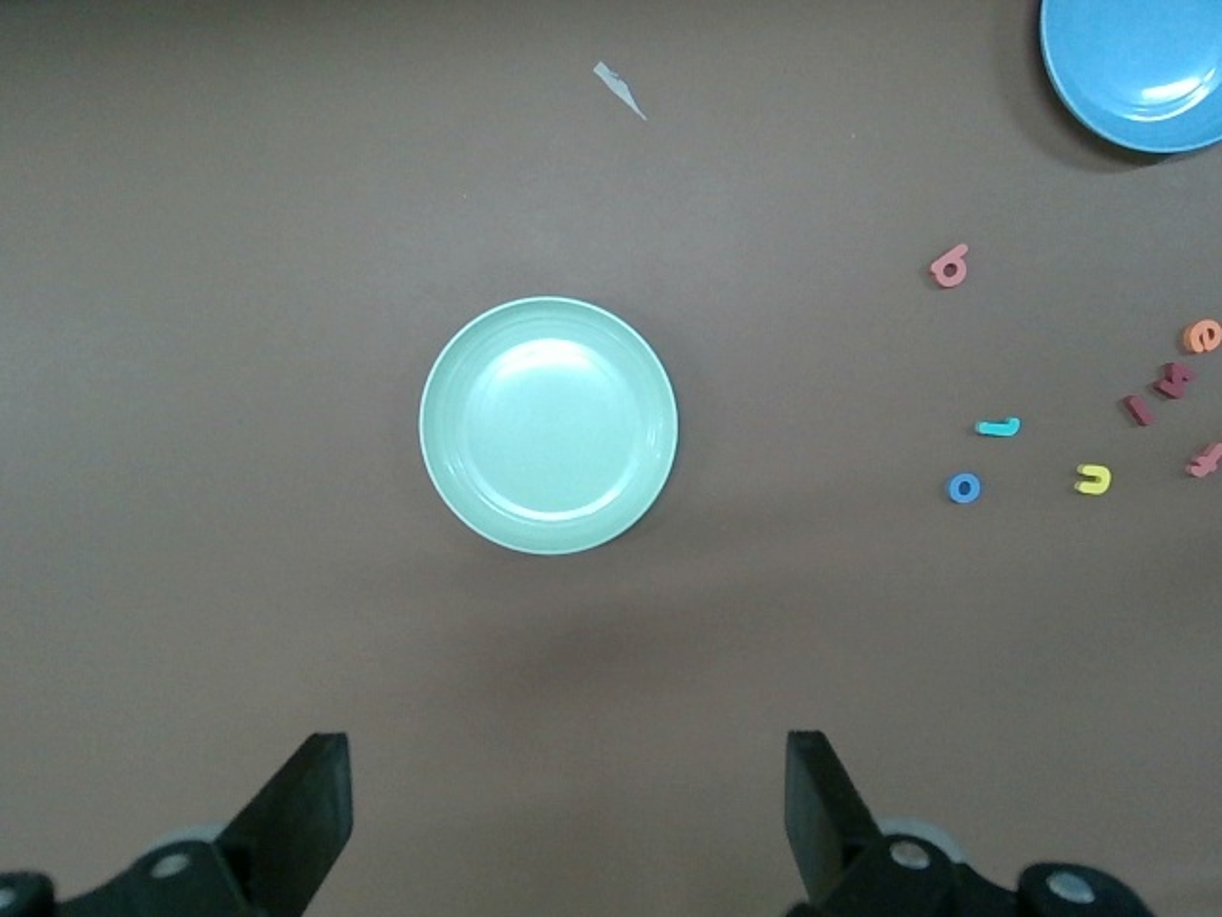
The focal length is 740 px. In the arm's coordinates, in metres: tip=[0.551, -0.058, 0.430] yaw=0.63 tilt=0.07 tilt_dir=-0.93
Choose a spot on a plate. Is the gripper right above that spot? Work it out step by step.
Plate: pixel (548, 415)
Where the gripper would land: (604, 459)
Offset right in the picture ≈ -0.043 m
Offset up in the picture ≈ 0.036 m
Picture right, in the arm's axes = (cos(yaw), sin(yaw)) = (cos(0.63), sin(0.63)) = (0.808, 0.589)
Picture up, in the arm's axes = (-sin(yaw), cos(yaw)) = (-0.589, 0.808)
Move = offset right * picture right + offset up * picture up = -0.043 * (0.808, 0.589) + 0.036 * (-0.589, 0.808) = (-0.056, 0.004) m
Target = tip + move = (0.551, -0.058) + (-0.056, 0.004) = (0.495, -0.054) m
Distance to move = sqrt((-0.056)^2 + 0.004^2) = 0.056 m
Lined up (within 0.02 m)? 0.056 >= 0.02, so no
